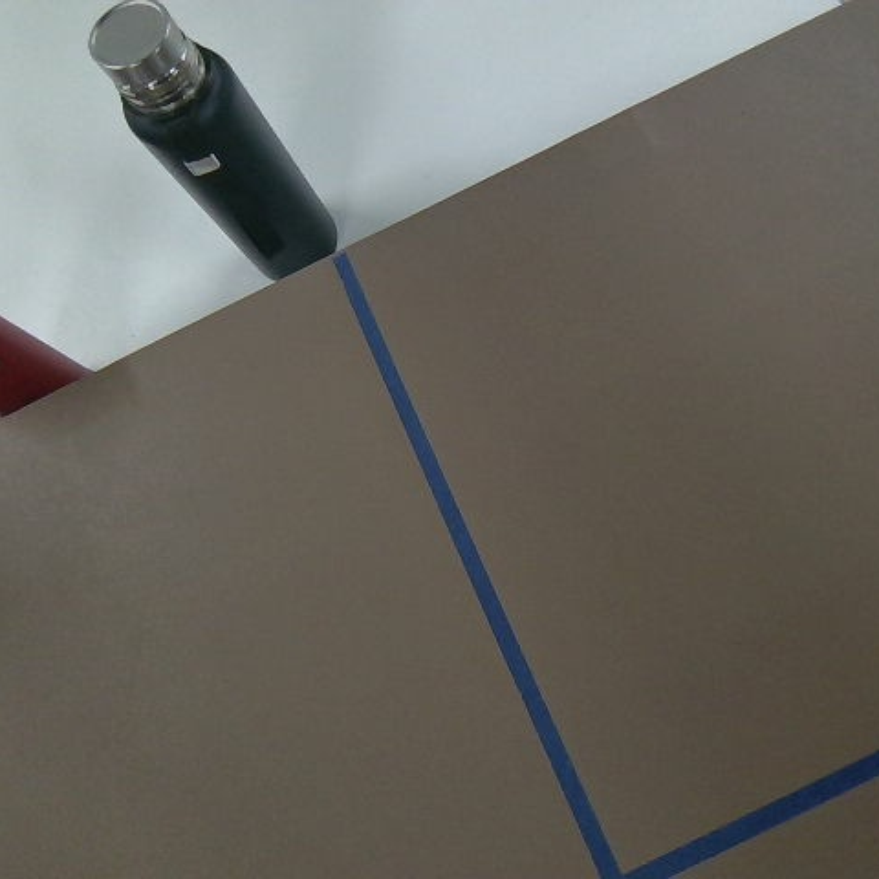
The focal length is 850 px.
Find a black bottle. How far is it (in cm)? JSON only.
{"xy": [189, 108], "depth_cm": 48.7}
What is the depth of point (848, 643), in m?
0.43
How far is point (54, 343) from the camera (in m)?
0.66
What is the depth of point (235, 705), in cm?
47.2
